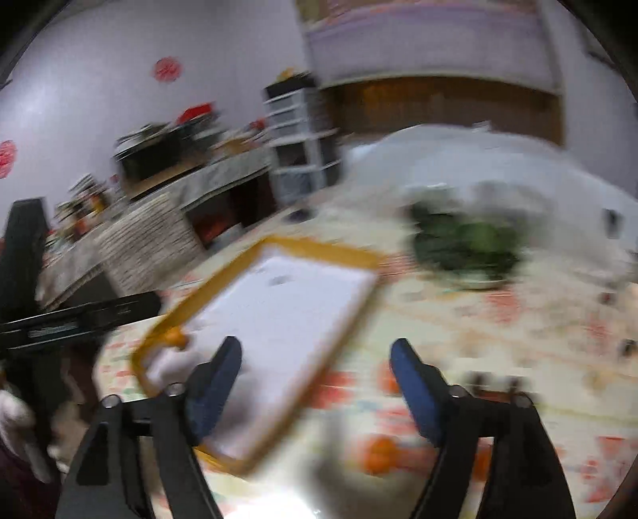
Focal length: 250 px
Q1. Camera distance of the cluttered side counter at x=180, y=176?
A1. 45.6 in

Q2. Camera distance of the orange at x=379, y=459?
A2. 5.5 in

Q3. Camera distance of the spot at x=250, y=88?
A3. 60.7 in

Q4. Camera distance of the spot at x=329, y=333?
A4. 11.0 in

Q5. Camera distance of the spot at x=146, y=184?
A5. 39.7 in

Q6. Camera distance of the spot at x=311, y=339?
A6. 10.9 in

